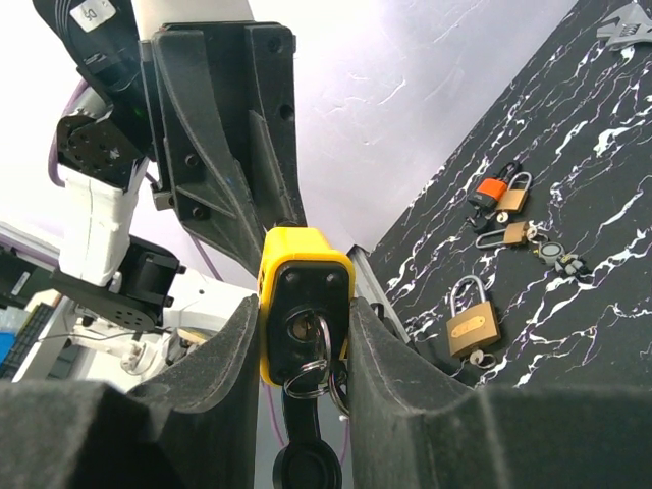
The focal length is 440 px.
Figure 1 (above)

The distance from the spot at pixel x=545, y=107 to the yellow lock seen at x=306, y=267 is 64.7 centimetres.
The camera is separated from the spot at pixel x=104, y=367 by 276.8 centimetres.
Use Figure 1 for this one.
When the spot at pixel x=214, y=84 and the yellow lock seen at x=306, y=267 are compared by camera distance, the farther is the spot at pixel x=214, y=84.
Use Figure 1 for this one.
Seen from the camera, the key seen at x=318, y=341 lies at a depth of 14.1 centimetres.
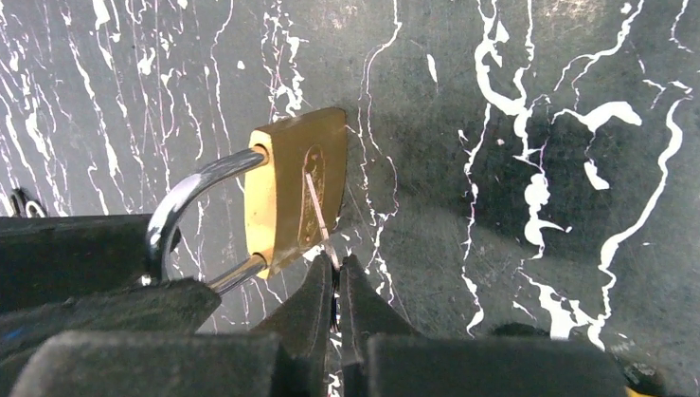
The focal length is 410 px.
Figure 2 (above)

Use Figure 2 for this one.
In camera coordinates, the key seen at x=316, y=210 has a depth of 18.6 centimetres.
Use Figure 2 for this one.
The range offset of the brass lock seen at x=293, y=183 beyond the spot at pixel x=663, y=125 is 3.8 centimetres.
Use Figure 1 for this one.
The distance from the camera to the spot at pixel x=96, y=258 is 44.0 centimetres.
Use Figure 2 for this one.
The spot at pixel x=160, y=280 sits 13.2 centimetres from the camera.
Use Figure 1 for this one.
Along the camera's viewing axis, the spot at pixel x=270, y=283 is 13.5 centimetres out.
